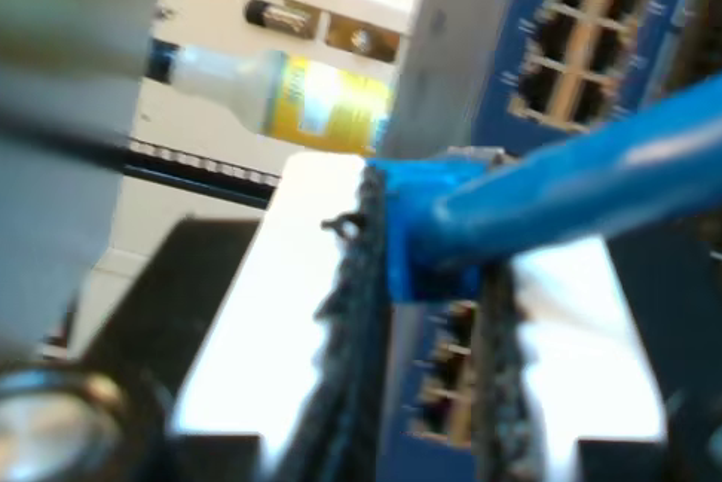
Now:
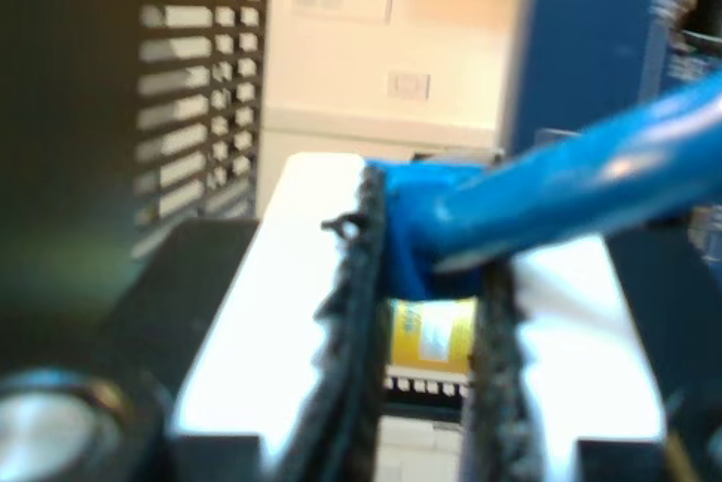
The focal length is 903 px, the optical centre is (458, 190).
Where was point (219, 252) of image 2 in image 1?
on the gripper
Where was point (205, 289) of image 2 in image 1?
on the gripper
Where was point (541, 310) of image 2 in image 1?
moved
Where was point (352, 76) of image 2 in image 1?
out of view
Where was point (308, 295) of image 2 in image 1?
on the gripper
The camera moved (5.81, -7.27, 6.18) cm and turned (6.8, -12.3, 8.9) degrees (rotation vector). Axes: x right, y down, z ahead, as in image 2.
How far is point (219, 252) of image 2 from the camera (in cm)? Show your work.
Same point in image 1: it moves with the camera, so can't triangulate
Depth by eye ≈ 8.6 cm
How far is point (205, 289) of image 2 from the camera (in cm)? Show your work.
Same point in image 1: it moves with the camera, so can't triangulate
Depth by eye ≈ 8.0 cm
